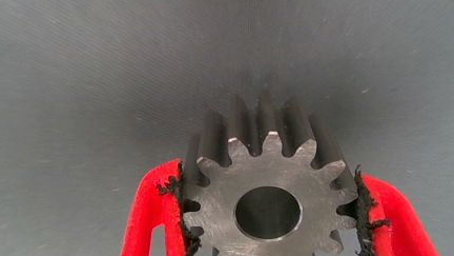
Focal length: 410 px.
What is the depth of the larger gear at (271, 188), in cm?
8.6
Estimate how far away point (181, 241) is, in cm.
7.7
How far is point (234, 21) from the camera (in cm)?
13.2
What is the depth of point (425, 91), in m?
0.152
